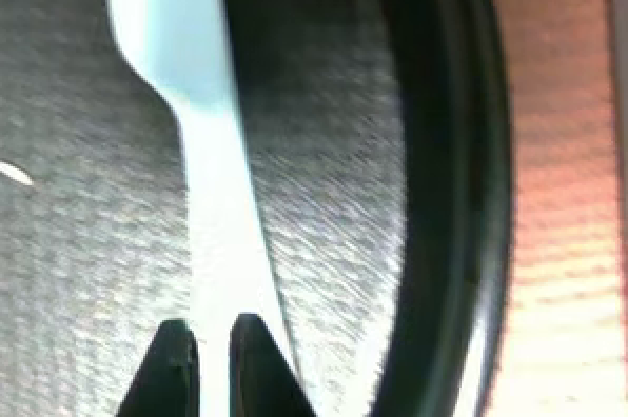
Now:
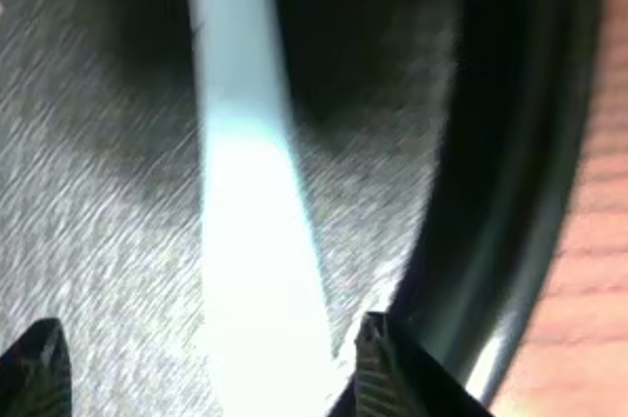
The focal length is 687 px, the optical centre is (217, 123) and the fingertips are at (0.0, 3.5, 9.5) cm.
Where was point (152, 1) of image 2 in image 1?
[151, 161]
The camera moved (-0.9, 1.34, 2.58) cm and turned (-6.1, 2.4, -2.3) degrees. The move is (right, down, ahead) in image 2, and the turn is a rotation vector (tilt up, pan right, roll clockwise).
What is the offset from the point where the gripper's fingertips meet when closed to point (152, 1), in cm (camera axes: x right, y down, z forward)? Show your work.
In image 1: (151, 161)
Lens distortion: small
Without the rotation = (151, 161) rotated by (6.1, -2.4, 2.3) degrees = (122, 85)
Disparity in y = 85 - 1 = 84 px
Pixels from centre = 85 - 123 = -38 px
Depth = (focal length · move down - pixels from centre · move ahead) / disparity = (687 · 1.34 - (-38) · 2.58) / 84 = (920.58 - (-98.04)) / 84 = 1018.62 / 84 = 12.1 cm
Right of the camera = (x - centre x) · depth / focal length = (152 - 217) · 12.1 / 687 = -1.1 cm
Down from the camera = (y - centre y) · depth / focal length = (1 - 123) · 12.1 / 687 = -2.1 cm
Offset = (right, down, depth) - fingertips = (-1.1, -2.1, 12.1) - (0.0, 3.5, 9.5) = (-1.1, -5.6, 2.6) cm
Is that point where the fingertips would close? no
